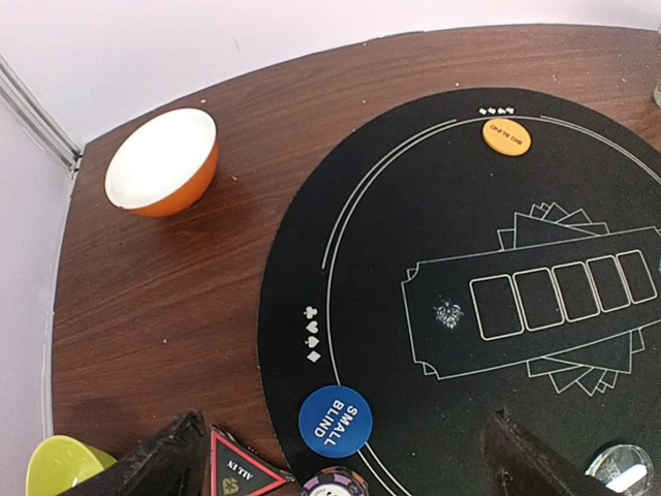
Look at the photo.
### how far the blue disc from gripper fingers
Around 12.6 cm.

